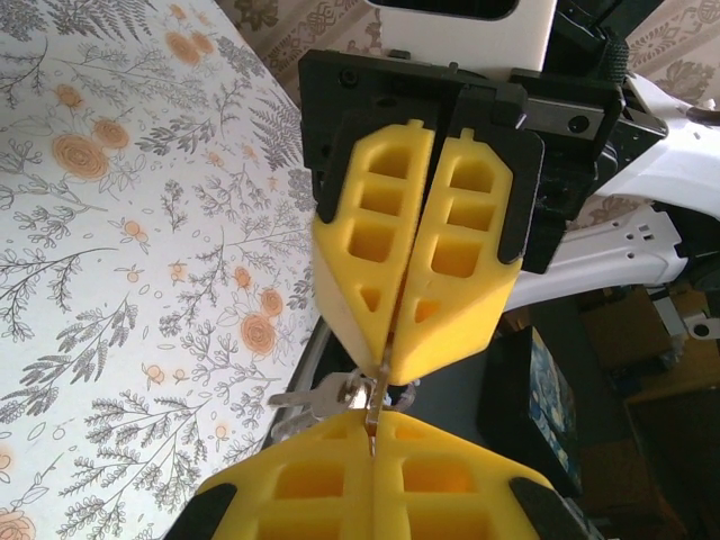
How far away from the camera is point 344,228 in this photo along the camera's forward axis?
107 millimetres

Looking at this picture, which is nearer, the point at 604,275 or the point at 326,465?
the point at 326,465

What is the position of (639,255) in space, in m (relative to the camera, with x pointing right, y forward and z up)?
(0.242, 0.381, 0.013)

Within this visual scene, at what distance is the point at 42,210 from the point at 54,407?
13.4 centimetres

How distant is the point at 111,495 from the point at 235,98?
43.0cm

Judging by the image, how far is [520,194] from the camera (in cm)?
10.9

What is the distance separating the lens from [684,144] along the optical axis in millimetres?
257

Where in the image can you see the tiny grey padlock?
(333, 395)

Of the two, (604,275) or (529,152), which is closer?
(529,152)

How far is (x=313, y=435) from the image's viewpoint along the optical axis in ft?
0.257

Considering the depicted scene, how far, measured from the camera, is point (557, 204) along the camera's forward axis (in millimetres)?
151

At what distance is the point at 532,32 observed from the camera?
0.125 m

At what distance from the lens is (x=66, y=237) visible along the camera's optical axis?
0.995ft

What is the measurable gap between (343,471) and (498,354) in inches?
31.93

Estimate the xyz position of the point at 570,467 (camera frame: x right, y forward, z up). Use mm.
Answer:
(325, 682, -309)

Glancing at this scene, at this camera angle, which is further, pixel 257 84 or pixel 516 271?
pixel 257 84

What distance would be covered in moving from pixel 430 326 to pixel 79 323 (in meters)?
0.279

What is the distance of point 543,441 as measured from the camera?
0.648 meters
